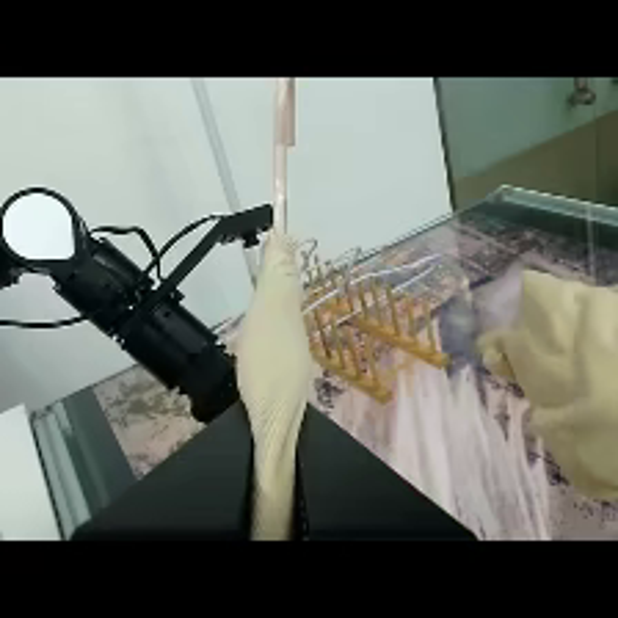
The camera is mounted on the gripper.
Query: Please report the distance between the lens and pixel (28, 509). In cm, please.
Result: It's 90.0 cm away.
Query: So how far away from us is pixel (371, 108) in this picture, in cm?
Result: The depth is 119.3 cm.
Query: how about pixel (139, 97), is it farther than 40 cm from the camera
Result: yes
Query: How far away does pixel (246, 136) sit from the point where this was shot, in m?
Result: It's about 1.100 m away.
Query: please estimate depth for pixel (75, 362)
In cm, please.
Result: Somewhere near 124.9 cm.
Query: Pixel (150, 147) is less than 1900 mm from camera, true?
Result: yes
